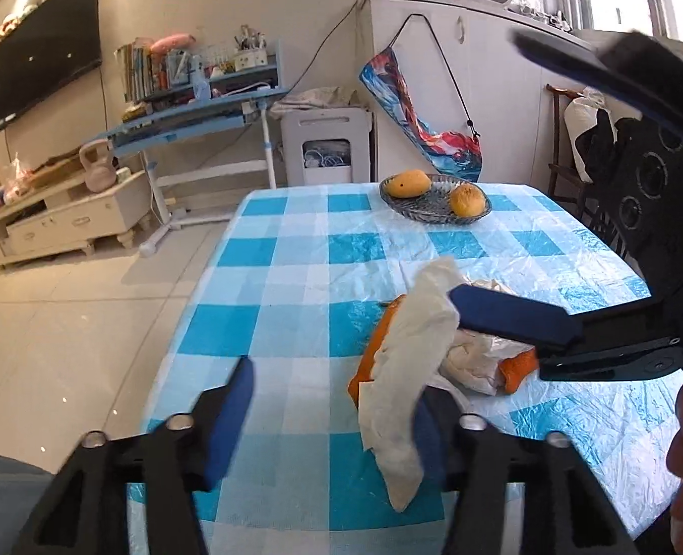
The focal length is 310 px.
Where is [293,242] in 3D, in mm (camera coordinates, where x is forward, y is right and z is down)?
(319, -49, -37)

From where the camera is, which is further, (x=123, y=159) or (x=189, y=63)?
(x=123, y=159)

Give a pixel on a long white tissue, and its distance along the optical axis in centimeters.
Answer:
(406, 384), 9.9 centimeters

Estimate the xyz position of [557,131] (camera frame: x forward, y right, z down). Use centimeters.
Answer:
(107.1, 102.0, -68.1)

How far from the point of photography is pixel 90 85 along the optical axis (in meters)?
1.01

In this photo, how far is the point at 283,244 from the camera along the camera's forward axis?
12.50 inches

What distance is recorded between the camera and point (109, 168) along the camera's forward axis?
3.492ft

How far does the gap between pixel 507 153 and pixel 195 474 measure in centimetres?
150.3

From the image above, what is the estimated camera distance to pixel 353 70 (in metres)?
1.17

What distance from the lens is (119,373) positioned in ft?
2.19

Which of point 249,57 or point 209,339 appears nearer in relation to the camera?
point 209,339

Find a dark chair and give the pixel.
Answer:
(572, 158)

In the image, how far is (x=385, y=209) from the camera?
0.38 m

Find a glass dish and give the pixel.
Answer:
[436,208]

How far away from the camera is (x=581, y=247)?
0.976ft

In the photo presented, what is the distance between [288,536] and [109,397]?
0.79 m

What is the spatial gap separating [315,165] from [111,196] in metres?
0.91

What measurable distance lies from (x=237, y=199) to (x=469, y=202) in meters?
1.36

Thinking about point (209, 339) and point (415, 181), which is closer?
point (209, 339)

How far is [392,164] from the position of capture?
1219 mm

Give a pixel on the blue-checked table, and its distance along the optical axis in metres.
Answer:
(305, 279), 0.267 metres
